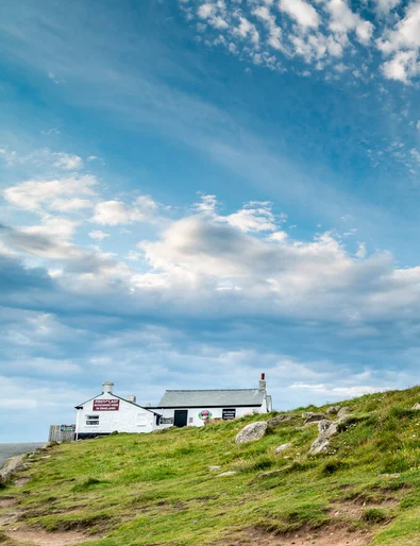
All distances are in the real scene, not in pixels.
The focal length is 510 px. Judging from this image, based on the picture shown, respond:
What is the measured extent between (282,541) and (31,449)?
178 ft

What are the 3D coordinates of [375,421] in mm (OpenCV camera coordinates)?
(7324, 6581, 22302)

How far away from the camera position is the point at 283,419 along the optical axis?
116ft

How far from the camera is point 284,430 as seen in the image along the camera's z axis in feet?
101

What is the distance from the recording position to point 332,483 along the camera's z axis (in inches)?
678

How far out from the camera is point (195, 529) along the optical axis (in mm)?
15811

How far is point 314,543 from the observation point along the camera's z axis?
12474mm

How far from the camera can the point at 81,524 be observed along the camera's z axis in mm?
20693

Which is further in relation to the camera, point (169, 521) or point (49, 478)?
point (49, 478)

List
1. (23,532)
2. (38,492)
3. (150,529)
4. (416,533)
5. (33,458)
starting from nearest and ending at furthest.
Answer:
(416,533) < (150,529) < (23,532) < (38,492) < (33,458)

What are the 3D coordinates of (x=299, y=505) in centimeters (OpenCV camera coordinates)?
(268, 699, 1514)

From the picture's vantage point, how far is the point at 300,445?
2509cm

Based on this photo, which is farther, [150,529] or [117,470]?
[117,470]

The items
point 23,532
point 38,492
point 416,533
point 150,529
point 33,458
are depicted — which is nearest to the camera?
point 416,533

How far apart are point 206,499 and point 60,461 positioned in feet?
93.2

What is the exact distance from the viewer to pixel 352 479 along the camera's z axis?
16964mm

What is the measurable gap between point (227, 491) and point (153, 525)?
12.8ft

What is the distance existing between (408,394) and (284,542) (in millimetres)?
22035

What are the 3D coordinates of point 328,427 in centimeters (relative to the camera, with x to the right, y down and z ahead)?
(591, 778, 2534)

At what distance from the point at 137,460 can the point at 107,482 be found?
7.55 metres

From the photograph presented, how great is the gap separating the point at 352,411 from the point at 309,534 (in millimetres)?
18884

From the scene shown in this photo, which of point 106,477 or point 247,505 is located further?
point 106,477

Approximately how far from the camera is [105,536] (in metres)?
17.9
